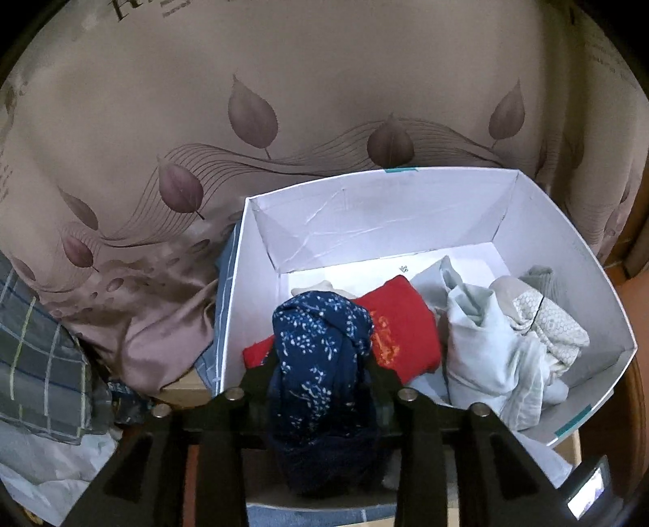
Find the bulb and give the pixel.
Can't see any bulb

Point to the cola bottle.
Cola bottle not visible

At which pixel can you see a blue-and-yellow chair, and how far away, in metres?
No blue-and-yellow chair visible

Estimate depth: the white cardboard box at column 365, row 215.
0.237 m

